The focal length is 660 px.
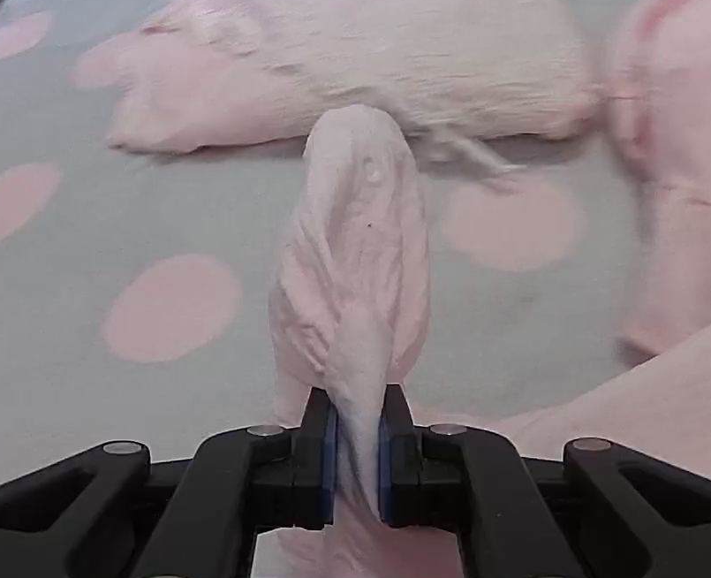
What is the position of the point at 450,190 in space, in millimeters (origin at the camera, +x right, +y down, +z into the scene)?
(52, -54, 360)

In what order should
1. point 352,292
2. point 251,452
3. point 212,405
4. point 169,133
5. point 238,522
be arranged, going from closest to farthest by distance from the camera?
1. point 238,522
2. point 251,452
3. point 352,292
4. point 212,405
5. point 169,133

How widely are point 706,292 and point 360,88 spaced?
0.702 ft

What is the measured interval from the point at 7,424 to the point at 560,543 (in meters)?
0.323

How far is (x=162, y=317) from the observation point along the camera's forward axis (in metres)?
0.339

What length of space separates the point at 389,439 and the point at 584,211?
26.8cm

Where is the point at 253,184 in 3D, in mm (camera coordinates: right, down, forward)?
(-61, -62, 385)

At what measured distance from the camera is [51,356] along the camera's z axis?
0.334 meters

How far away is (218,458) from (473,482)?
0.037 meters

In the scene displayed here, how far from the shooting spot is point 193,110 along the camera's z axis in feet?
1.314

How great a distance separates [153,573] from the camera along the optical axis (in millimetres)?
65

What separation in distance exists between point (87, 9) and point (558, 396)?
0.552 metres

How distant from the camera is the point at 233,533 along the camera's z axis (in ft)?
0.244

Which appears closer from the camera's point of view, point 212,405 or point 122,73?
point 212,405

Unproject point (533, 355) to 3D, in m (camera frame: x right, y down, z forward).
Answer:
(0.083, 0.032, 0.299)

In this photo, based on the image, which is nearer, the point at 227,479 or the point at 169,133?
the point at 227,479

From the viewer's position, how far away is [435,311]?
0.321 metres

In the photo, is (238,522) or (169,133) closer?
(238,522)

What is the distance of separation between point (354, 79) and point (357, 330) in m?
0.261

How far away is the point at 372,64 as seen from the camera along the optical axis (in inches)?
14.34

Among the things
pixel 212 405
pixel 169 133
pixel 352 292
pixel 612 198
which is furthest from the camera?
pixel 169 133

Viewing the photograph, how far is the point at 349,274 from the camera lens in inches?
5.72

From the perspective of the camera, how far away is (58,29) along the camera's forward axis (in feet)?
1.807
